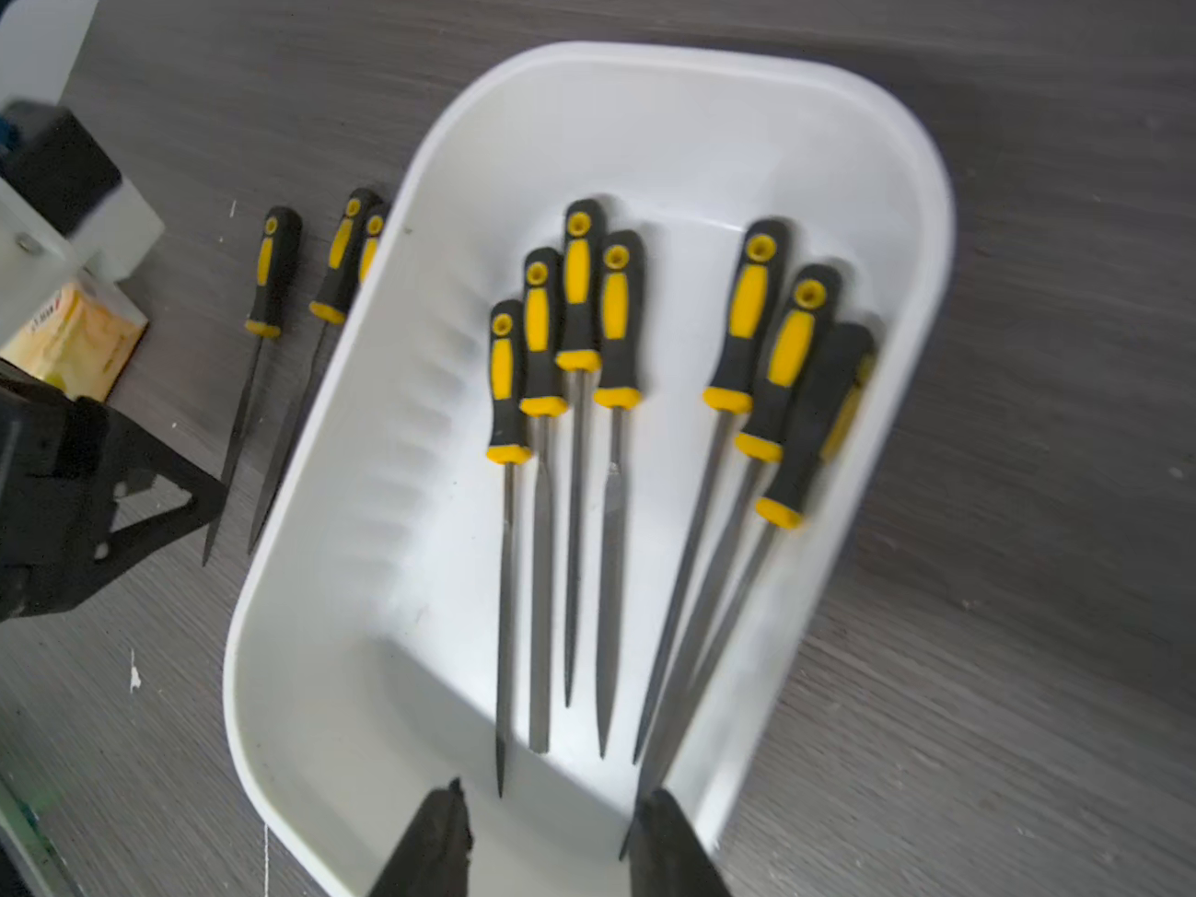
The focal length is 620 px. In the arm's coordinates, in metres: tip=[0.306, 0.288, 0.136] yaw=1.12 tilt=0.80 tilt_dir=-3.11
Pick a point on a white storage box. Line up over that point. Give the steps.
White storage box: pixel (705, 143)
Where the gripper would land: (721, 715)
Offset right in the image ≈ 0.012 m (measured in the arm's xy plane; from this camera angle, the point appears left of the landing spot)
Offset up in the image ≈ 0.163 m
Image right, in the arm's axes = (cos(yaw), sin(yaw)) = (cos(1.12), sin(1.12)) = (0.436, 0.900)
Image up, in the arm's axes = (-sin(yaw), cos(yaw)) = (-0.900, 0.436)
Move = offset right * image right + offset up * image up = 0.012 * (0.436, 0.900) + 0.163 * (-0.900, 0.436) = (-0.141, 0.082) m
Goal = tip + move = (0.306, 0.288) + (-0.141, 0.082) = (0.165, 0.370) m
Distance to move = sqrt((-0.141)^2 + 0.082^2) = 0.163 m
Lined up before the move (within 0.02 m)? 0.163 >= 0.02, so no
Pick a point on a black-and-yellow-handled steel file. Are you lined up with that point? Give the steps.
Black-and-yellow-handled steel file: pixel (754, 292)
Where the gripper would land: (721, 715)
Offset right in the image ≈ 0.021 m
Offset up in the image ≈ 0.125 m
Image right, in the arm's axes = (cos(yaw), sin(yaw)) = (cos(1.12), sin(1.12)) = (0.436, 0.900)
Image up, in the arm's axes = (-sin(yaw), cos(yaw)) = (-0.900, 0.436)
Move = offset right * image right + offset up * image up = 0.021 * (0.436, 0.900) + 0.125 * (-0.900, 0.436) = (-0.103, 0.073) m
Goal = tip + move = (0.306, 0.288) + (-0.103, 0.073) = (0.203, 0.361) m
Distance to move = sqrt((-0.103)^2 + 0.073^2) = 0.126 m
Lined up (within 0.02 m)? 0.126 >= 0.02, so no
